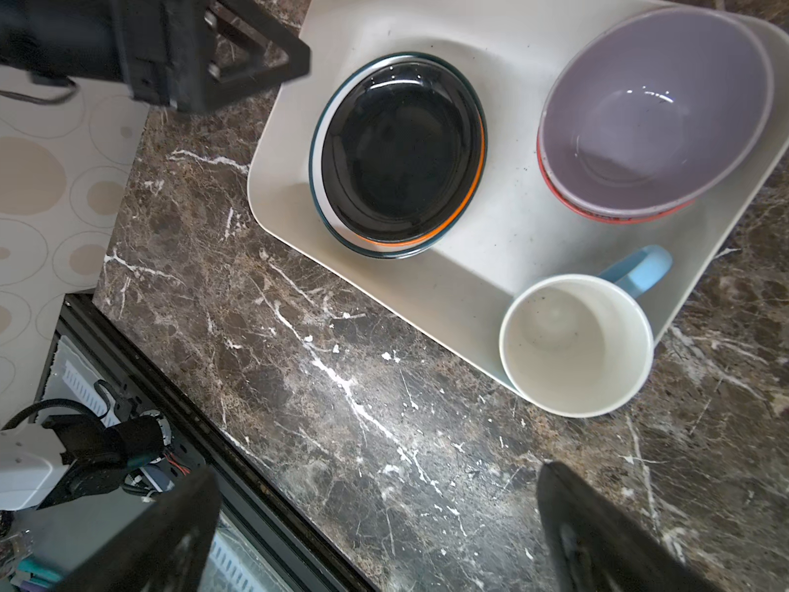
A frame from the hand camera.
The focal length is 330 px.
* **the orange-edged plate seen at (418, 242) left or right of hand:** Right
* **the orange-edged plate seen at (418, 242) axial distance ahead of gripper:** 23 centimetres
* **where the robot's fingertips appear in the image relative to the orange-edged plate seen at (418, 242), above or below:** Below
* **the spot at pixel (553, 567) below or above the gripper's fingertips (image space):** Below
